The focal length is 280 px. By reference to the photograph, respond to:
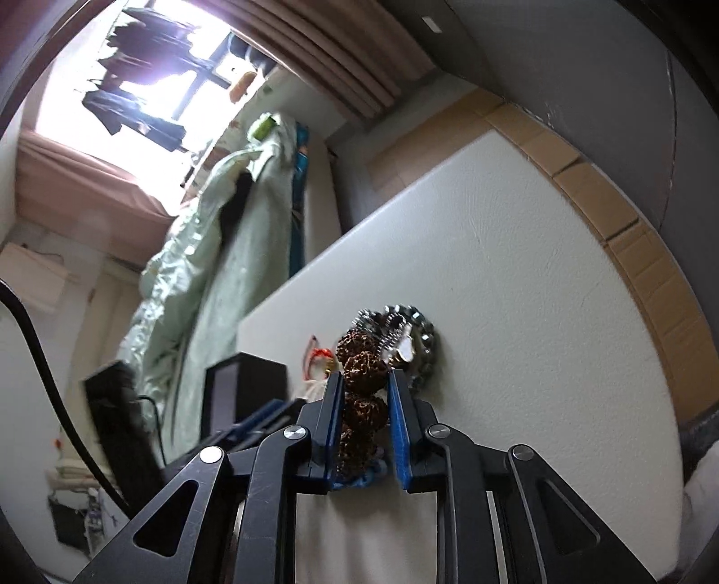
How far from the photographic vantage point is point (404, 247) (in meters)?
0.225

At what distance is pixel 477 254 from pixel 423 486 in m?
0.153

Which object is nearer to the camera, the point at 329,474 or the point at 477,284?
the point at 329,474

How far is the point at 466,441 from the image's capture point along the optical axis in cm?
7.0

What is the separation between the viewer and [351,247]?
0.274m

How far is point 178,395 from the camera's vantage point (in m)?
0.581

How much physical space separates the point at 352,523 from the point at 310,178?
1.032 m

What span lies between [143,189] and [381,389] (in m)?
2.028

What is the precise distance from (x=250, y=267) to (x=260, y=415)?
39.2 cm

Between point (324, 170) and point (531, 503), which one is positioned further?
point (324, 170)

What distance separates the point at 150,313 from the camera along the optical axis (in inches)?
39.58

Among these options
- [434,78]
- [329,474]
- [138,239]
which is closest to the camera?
[329,474]

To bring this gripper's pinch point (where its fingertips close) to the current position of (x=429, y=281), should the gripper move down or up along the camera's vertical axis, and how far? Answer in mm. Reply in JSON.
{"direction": "up", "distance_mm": 57}

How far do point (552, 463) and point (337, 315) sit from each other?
211mm

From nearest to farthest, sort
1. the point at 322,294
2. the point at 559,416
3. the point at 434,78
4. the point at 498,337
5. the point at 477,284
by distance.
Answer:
the point at 559,416, the point at 498,337, the point at 477,284, the point at 322,294, the point at 434,78

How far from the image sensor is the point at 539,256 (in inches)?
5.58

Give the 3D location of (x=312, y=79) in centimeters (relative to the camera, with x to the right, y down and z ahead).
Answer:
(-24.8, -112.7, 99.0)

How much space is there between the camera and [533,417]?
118 mm

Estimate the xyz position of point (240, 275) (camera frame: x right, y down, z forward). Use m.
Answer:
(-0.249, -0.069, 0.519)

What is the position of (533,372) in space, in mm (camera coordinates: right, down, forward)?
(92, 34, 127)

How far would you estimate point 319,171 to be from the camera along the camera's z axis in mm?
1048

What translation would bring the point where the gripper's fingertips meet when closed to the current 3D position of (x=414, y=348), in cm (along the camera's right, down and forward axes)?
(3.1, -1.2, 4.3)

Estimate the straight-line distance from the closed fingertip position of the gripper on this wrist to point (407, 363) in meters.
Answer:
0.051

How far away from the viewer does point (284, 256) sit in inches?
24.01

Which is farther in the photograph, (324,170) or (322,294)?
(324,170)

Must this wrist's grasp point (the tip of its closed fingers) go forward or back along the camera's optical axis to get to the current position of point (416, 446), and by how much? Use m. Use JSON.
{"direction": "back", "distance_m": 0.058}

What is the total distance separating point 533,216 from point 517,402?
117 mm
